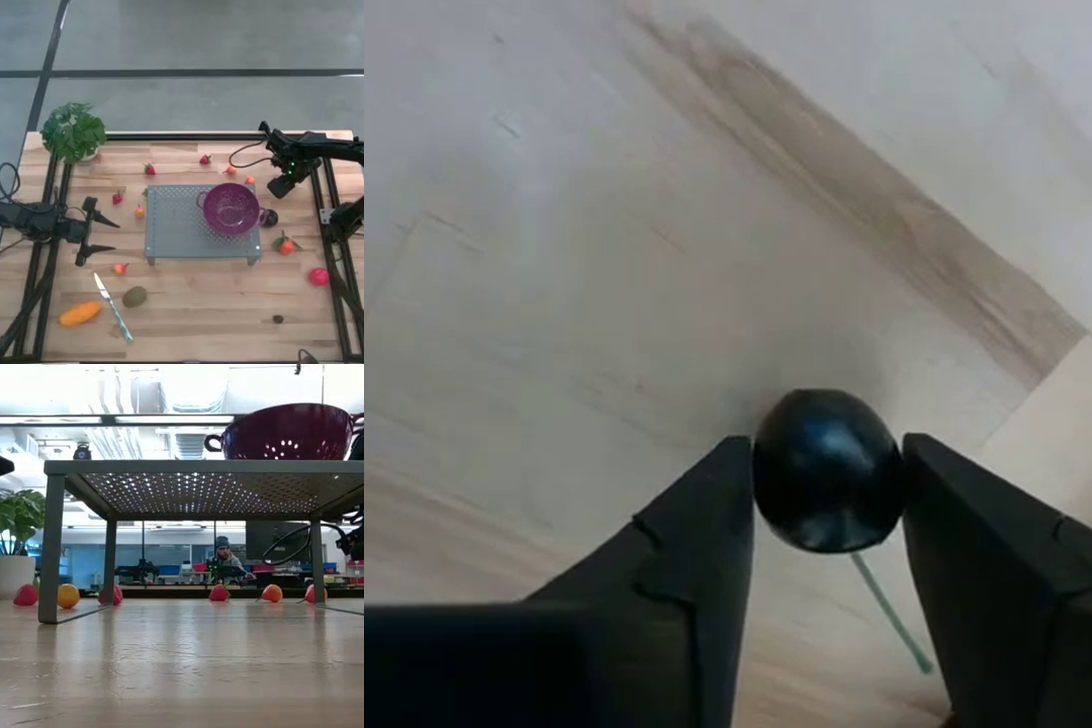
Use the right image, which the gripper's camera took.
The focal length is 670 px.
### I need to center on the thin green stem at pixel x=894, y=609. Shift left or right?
Right, as far as I can tell.

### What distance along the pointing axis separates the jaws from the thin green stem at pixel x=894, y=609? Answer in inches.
The thin green stem at pixel x=894, y=609 is 0.6 in ahead.

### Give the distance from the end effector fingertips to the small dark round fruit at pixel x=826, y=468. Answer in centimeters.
Close to 1.0 cm.

